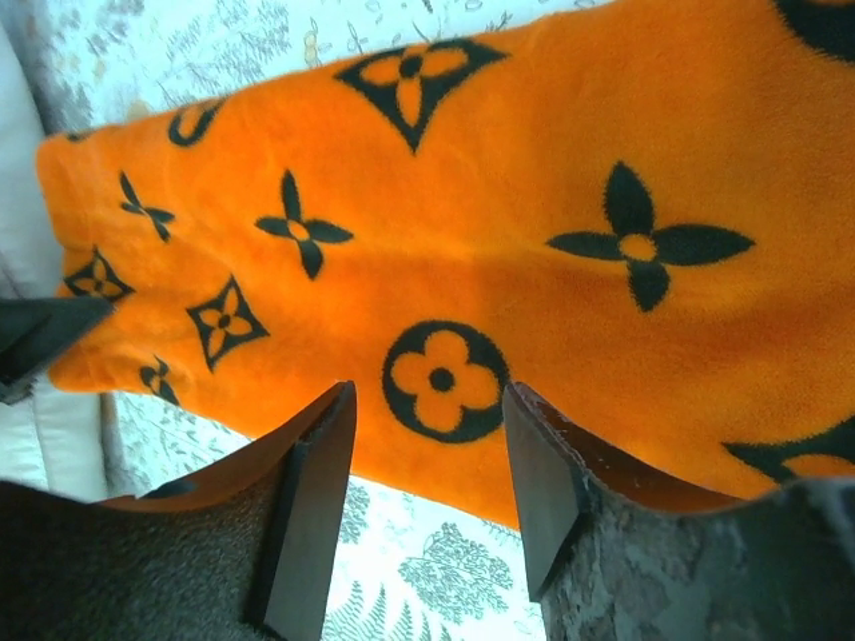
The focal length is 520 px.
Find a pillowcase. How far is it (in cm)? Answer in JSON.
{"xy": [535, 200], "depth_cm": 18.2}
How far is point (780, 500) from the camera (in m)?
0.036
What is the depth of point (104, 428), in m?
0.510
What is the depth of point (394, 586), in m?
0.309
